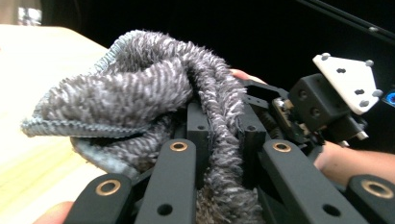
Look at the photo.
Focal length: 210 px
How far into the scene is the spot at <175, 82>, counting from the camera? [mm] 95 millimetres
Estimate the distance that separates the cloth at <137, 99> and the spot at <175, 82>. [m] 0.02 metres
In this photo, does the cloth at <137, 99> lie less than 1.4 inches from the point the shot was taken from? no
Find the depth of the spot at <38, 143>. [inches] 9 inches
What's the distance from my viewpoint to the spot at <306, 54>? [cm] 85 centimetres
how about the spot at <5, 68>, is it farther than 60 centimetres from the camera no
